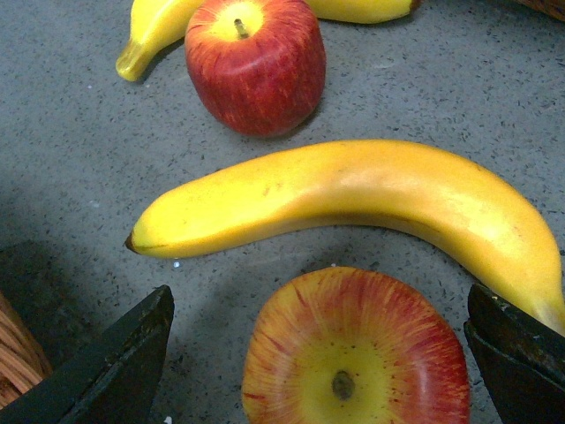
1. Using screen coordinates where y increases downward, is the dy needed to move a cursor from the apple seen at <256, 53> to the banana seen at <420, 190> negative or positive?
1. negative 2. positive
2. positive
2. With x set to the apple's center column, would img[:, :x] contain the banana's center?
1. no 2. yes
1. no
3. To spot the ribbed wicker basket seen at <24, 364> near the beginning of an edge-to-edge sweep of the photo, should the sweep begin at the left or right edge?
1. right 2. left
2. left
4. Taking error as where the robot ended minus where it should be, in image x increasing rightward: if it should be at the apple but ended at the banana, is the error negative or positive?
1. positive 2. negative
1. positive
